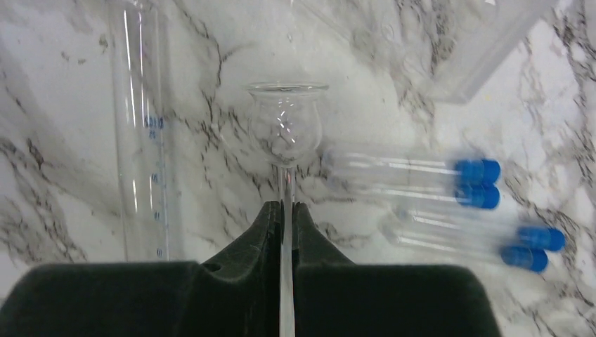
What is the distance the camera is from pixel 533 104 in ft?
0.48

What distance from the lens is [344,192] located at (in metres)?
0.16

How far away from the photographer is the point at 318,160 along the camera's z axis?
0.507 feet

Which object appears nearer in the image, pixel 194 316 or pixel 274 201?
pixel 194 316

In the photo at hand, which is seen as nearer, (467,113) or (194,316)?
(194,316)

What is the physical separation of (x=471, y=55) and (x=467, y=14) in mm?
18

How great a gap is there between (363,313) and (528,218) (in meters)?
0.18

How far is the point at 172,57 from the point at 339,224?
11.7 centimetres

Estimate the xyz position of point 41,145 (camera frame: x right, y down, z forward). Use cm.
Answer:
(-13.2, -1.3, 15.4)

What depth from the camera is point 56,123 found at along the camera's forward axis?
0.496ft

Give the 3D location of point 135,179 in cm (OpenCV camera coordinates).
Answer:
(-8.5, 0.5, 15.8)

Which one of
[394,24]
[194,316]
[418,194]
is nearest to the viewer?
[194,316]

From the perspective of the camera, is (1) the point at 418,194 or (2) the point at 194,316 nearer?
(2) the point at 194,316

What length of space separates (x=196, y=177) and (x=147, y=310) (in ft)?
0.44

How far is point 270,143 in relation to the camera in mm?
152

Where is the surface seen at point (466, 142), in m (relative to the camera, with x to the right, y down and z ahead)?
(0.083, -0.014, 0.152)

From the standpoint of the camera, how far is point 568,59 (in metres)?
0.14

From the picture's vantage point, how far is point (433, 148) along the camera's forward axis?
152 millimetres

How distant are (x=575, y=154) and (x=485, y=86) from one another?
2.41 inches

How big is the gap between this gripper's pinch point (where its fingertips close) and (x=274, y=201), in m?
0.008

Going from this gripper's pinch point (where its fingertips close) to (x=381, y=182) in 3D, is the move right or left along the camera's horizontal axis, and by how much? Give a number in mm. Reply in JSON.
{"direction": "right", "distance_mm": 47}

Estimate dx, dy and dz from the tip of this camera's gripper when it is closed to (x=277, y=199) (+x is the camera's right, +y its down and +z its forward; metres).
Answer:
(-0.007, -0.004, 0.011)

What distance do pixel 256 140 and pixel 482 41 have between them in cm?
11.6

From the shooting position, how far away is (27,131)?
0.499 feet

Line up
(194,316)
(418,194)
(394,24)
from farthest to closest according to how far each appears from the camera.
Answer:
(418,194), (394,24), (194,316)

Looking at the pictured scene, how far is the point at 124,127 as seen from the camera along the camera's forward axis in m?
0.15

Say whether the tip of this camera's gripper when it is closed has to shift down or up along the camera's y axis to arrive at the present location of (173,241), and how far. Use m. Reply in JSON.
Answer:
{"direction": "down", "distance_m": 0.020}
